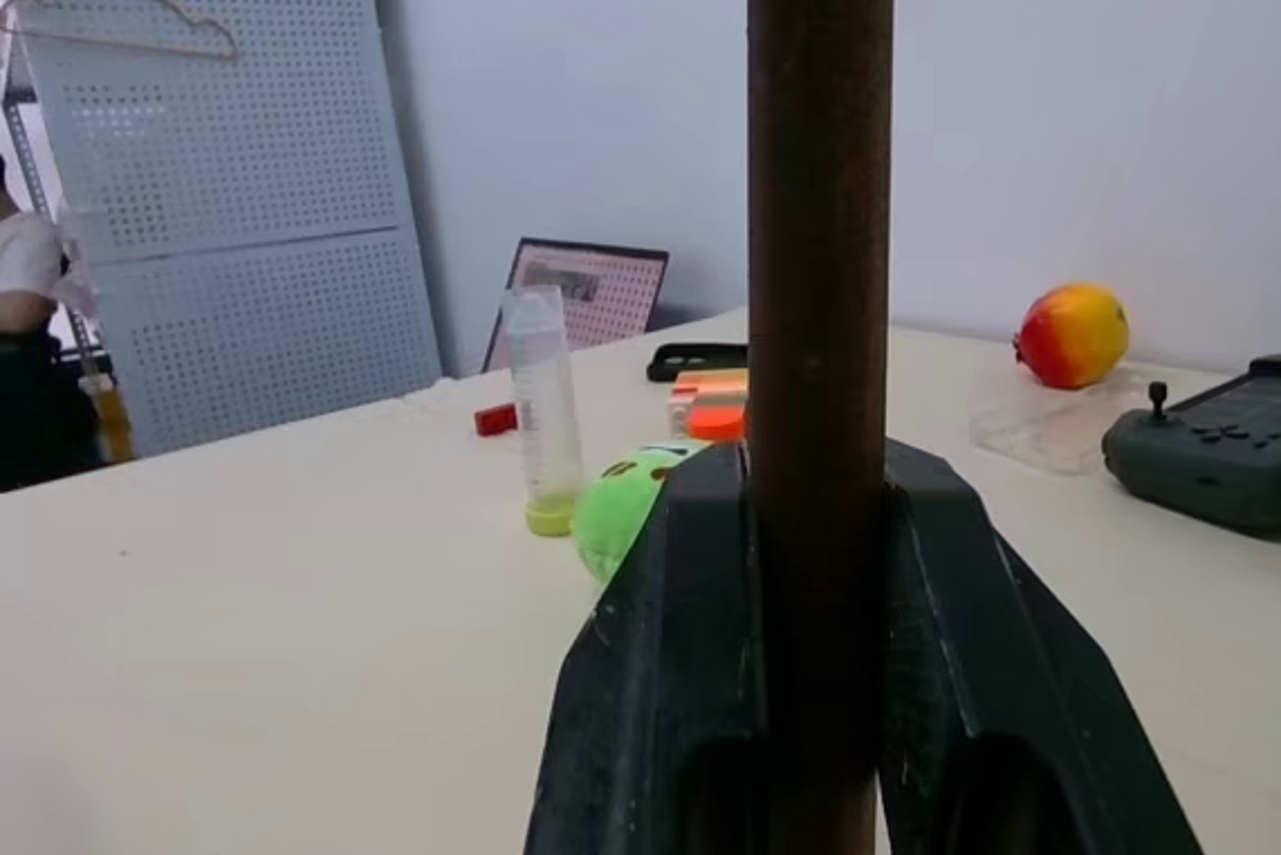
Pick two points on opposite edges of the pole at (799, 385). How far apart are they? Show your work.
Real size ≈ 1.1 cm
Edges: (752, 385), (882, 385)
Apparent size = 882 - 752 = 130 px
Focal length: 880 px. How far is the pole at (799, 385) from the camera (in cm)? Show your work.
Distance = focal length × real size / apparent size = 880 × 1.1 / 130 = 7.4 cm
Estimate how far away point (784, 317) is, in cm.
7.4
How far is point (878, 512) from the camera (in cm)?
7.8
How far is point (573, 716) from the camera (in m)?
0.063
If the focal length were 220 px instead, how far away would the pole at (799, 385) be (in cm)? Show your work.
Distance = focal length × real size / apparent size = 220 × 1.1 / 130 = 1.9 cm
